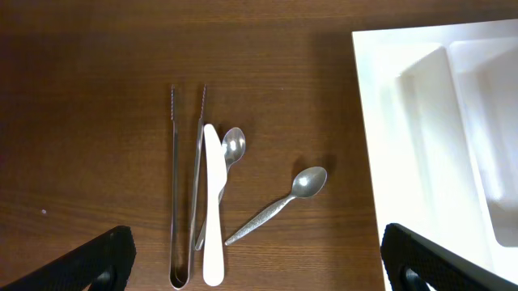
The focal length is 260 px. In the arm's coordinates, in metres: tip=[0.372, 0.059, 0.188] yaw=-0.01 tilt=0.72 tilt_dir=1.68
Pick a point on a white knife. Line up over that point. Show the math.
White knife: pixel (212, 211)
Going straight down, the gripper lands at: (275, 223)
Error right in the picture ~ -0.069 m
Error up in the picture ~ 0.012 m
Picture right, in the arm's axes = (cos(yaw), sin(yaw)) = (cos(-0.01), sin(-0.01)) = (1.000, -0.010)
Picture up, in the arm's axes = (-sin(yaw), cos(yaw)) = (0.010, 1.000)
Move = error right * picture right + error up * picture up = -0.069 * (1.000, -0.010) + 0.012 * (0.010, 1.000) = (-0.069, 0.013) m
New position = tip + move = (0.372, 0.059) + (-0.069, 0.013) = (0.303, 0.072) m
Length of the move = sqrt((-0.069)**2 + 0.013**2) = 0.070 m
Already lined up (within 0.02 m)? 0.070 >= 0.02, so no
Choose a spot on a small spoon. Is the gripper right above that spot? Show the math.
Small spoon: pixel (279, 204)
Going straight down, the gripper lands at: (275, 223)
Error right in the picture ~ 0.005 m
Error up in the picture ~ 0.020 m
Picture right, in the arm's axes = (cos(yaw), sin(yaw)) = (cos(-0.01), sin(-0.01)) = (1.000, -0.010)
Picture up, in the arm's axes = (-sin(yaw), cos(yaw)) = (0.010, 1.000)
Move = error right * picture right + error up * picture up = 0.005 * (1.000, -0.010) + 0.020 * (0.010, 1.000) = (0.005, 0.020) m
New position = tip + move = (0.372, 0.059) + (0.005, 0.020) = (0.377, 0.079) m
Length of the move = sqrt(0.005**2 + 0.020**2) = 0.021 m
Lined up (within 0.02 m)? 0.021 >= 0.02, so no
